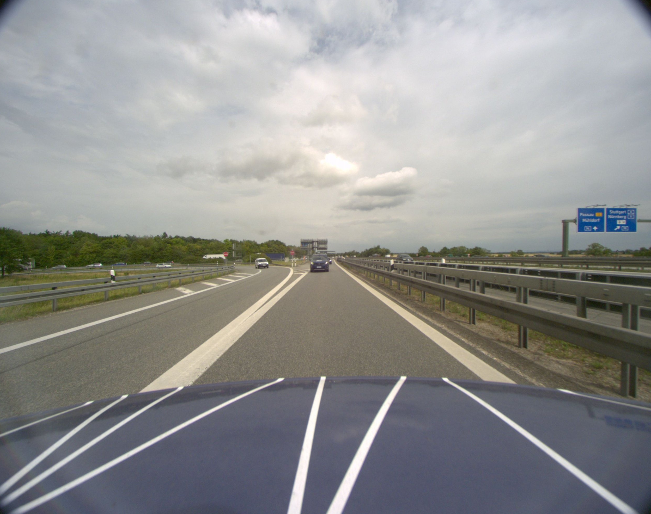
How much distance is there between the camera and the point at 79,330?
590cm

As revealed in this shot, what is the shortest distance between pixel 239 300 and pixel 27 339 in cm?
534

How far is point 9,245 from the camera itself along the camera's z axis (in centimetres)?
5512

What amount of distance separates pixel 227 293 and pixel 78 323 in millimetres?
5205

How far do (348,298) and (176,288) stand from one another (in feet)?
38.4

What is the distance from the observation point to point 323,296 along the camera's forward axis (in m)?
9.72

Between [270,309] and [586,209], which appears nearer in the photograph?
[270,309]

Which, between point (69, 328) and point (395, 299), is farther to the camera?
point (395, 299)

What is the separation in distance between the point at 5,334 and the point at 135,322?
2.71 metres

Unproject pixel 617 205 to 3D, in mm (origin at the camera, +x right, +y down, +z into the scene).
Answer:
(46720, -8292, 38601)

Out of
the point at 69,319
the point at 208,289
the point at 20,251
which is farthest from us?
the point at 20,251

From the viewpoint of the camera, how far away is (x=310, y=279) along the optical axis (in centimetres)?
1693

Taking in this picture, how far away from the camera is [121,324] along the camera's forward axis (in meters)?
6.42

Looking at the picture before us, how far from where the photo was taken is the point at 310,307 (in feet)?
25.1

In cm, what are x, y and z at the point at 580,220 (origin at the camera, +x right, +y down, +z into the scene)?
(4155, -589, 3923)

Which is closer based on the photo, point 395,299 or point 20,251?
point 395,299

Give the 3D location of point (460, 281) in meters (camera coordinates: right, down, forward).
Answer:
(3.00, 0.55, 5.34)

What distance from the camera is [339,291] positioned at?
10.8 metres

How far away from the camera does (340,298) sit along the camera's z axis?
30.1 feet

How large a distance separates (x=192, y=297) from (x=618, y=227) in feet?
203

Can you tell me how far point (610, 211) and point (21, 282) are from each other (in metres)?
113

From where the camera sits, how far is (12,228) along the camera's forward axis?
58.2 metres

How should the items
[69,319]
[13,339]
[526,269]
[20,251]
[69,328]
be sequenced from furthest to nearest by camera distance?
[20,251]
[526,269]
[69,319]
[69,328]
[13,339]
